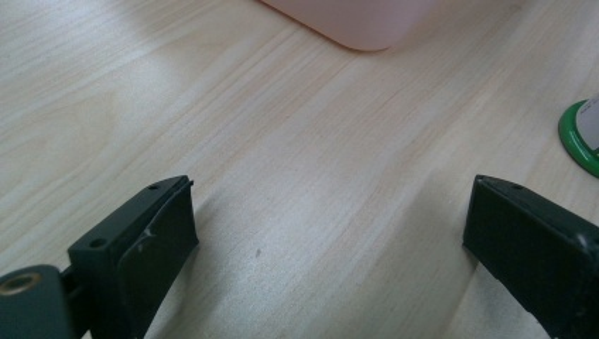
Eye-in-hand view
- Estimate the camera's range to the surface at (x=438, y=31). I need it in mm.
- I'd estimate 146 millimetres.
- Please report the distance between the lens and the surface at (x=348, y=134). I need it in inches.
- Approximately 5 inches.
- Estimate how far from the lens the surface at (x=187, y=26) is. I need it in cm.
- Maybe 15 centimetres.
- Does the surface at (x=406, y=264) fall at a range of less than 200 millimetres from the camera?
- Yes
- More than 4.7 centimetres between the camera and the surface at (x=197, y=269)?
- Yes
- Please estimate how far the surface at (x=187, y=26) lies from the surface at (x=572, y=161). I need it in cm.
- About 17 centimetres.
